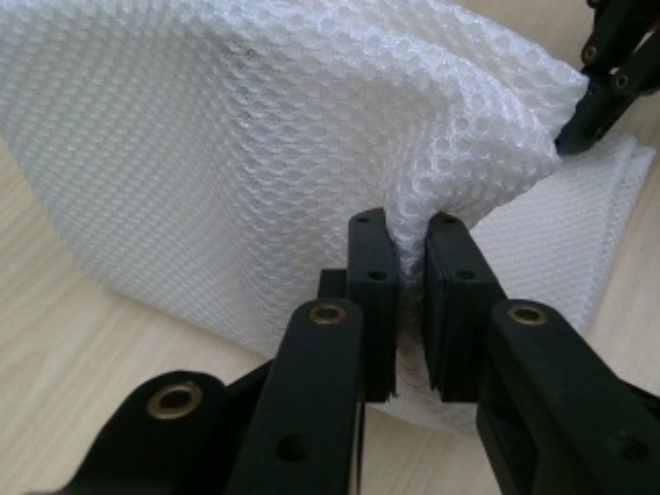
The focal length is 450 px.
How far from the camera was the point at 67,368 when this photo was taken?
0.202m

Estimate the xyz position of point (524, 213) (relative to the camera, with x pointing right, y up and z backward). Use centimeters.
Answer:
(9.2, 1.6, -20.3)

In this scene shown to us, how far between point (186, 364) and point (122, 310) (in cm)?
4.1

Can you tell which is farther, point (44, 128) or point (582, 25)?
point (582, 25)

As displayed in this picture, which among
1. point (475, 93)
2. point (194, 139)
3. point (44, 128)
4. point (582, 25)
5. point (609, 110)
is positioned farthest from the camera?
point (582, 25)

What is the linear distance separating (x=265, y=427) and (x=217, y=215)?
0.095 metres

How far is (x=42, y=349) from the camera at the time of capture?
20.8 centimetres

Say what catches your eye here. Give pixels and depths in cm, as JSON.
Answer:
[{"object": "cloth", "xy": [244, 155], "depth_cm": 10.9}]

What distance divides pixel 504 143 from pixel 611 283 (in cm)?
13.7

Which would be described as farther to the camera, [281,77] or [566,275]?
[566,275]

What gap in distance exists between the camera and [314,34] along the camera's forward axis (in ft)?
0.296

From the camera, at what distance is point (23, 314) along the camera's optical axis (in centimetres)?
21.6

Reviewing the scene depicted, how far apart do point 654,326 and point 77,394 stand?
24.6 centimetres

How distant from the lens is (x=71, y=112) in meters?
0.131

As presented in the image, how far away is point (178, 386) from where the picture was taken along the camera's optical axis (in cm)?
6.3

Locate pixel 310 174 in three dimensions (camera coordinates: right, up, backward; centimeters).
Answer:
(-0.4, 1.8, -10.8)

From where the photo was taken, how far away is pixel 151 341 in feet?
0.666

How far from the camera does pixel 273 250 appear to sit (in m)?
0.128
